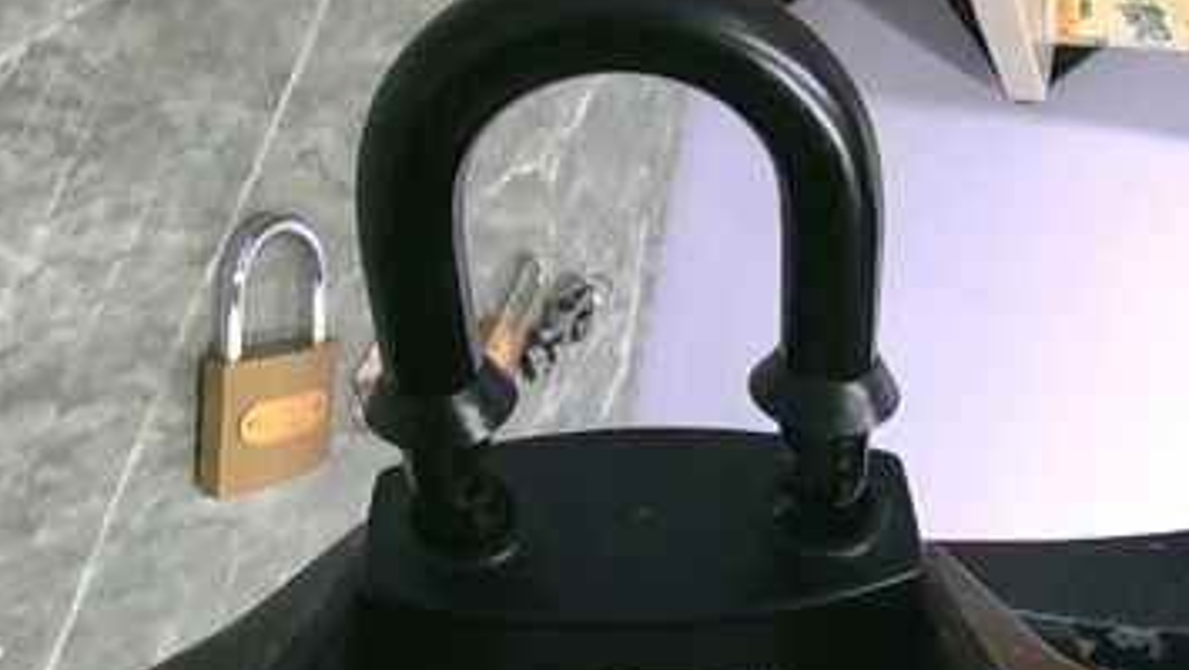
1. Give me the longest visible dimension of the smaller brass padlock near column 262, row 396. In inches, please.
That's around 3.9 inches.
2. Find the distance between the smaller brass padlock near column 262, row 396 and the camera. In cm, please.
I'd say 47.5 centimeters.
